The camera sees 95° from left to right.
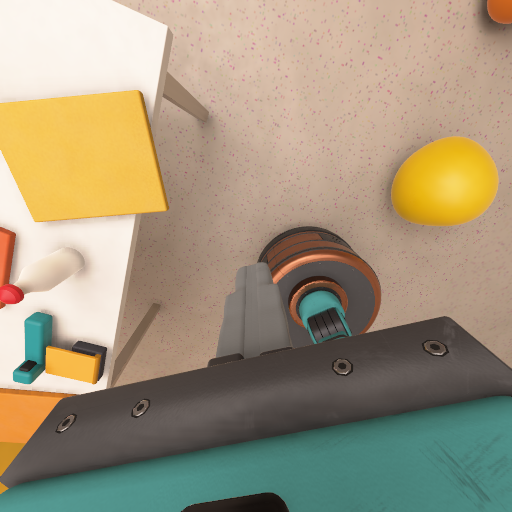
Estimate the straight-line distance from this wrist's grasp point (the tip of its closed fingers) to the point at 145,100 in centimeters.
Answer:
51.9

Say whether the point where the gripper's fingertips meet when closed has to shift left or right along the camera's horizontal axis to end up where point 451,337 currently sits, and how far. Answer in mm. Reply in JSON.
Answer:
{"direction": "right", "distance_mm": 45}

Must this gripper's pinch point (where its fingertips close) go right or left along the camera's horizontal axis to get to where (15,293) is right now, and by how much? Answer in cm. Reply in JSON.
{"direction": "left", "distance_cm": 46.6}

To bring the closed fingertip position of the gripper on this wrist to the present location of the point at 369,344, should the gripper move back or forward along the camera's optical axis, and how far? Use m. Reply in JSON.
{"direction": "back", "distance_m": 0.094}

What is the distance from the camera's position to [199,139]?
1.208 m

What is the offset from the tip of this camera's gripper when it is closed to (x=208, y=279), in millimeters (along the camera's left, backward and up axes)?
(310, -1382, -139)

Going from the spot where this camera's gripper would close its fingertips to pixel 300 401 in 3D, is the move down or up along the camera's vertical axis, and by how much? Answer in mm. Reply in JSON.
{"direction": "down", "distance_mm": 17}

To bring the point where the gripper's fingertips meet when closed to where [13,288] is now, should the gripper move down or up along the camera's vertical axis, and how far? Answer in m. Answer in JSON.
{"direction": "down", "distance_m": 0.049}

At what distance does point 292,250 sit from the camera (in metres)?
1.088

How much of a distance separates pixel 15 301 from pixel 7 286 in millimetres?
32

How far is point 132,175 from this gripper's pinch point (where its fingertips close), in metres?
0.493

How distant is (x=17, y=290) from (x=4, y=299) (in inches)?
0.93

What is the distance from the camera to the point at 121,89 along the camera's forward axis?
1.551 ft

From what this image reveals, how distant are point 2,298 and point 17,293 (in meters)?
0.022

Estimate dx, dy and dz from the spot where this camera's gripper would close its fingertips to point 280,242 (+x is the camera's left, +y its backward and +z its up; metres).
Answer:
(-0.130, -1.091, 0.085)

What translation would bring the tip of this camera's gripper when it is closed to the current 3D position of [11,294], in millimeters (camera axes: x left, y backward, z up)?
(470, -300, -60)

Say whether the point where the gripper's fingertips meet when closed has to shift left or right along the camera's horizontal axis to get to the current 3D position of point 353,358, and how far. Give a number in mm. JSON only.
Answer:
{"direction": "right", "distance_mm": 23}

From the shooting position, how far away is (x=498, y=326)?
1.721m

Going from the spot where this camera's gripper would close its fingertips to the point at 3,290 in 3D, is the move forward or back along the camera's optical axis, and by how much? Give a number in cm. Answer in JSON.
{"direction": "forward", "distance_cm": 29.6}

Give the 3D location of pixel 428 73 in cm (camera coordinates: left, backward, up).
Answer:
(-81.5, -111.0, 86.2)
